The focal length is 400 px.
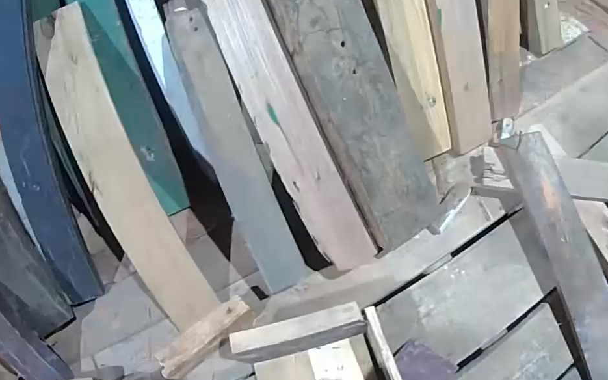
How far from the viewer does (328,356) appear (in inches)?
26.45

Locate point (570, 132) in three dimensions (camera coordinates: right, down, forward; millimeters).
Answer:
(683, -141, 860)

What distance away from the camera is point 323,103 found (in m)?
0.650

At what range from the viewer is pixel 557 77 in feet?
3.084

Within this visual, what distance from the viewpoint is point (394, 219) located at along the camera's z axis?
718 millimetres

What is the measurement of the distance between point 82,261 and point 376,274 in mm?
609

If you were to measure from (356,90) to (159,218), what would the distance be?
416 millimetres

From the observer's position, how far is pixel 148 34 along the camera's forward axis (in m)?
0.655

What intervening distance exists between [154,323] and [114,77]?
492 mm

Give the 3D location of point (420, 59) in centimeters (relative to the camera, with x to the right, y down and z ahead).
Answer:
(22.9, -26.2, 74.8)

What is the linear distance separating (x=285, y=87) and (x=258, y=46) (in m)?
0.081

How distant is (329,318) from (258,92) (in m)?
0.368

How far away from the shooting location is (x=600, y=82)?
0.897 meters

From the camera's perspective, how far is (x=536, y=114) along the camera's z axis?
891mm

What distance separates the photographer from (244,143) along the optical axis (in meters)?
0.663

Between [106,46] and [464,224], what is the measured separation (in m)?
0.805

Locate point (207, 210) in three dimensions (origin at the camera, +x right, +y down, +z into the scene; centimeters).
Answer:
(-21.4, 4.7, 86.3)

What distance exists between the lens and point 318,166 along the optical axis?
0.678m
